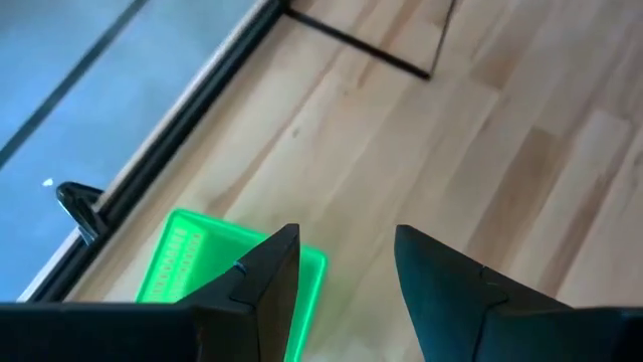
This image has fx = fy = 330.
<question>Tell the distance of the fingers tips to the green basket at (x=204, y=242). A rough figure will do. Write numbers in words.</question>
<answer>eleven inches</answer>
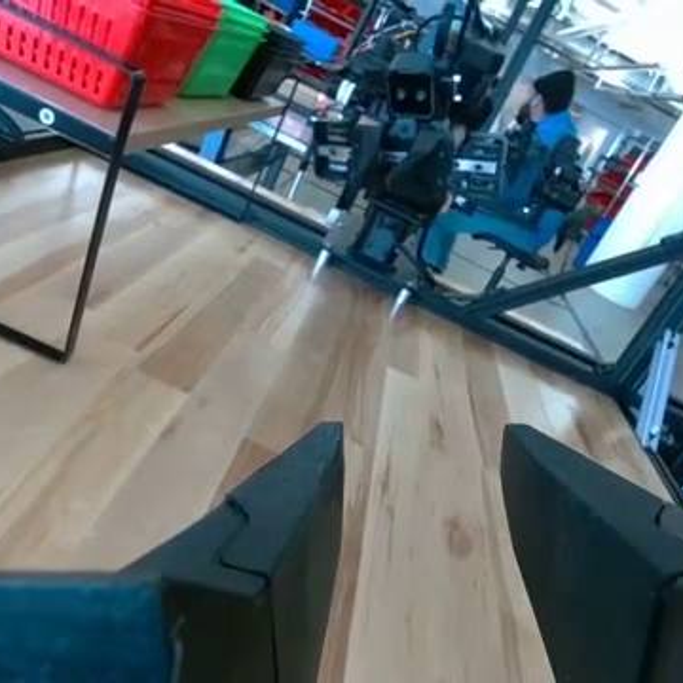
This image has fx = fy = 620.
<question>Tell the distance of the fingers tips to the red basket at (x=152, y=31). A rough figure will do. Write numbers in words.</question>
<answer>twelve inches</answer>
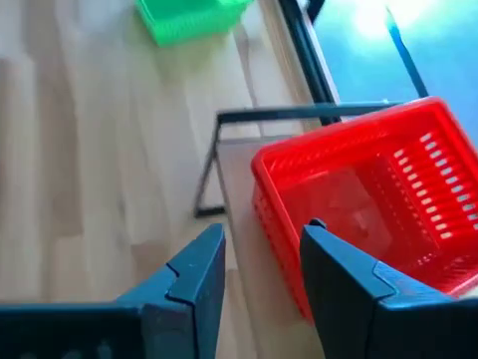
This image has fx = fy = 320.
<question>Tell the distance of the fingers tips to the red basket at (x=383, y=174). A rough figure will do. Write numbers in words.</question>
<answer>seven inches</answer>
